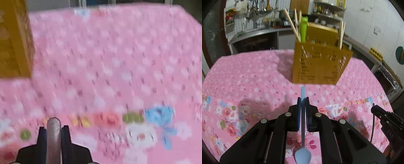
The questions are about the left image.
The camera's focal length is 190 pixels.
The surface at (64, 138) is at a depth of 10.8 cm.
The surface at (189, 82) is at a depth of 27.2 cm.
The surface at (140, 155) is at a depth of 18.7 cm.
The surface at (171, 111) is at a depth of 23.1 cm.
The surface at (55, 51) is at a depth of 29.9 cm.
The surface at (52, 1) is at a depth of 120.1 cm.
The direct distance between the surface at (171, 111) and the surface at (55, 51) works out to 20.2 cm.
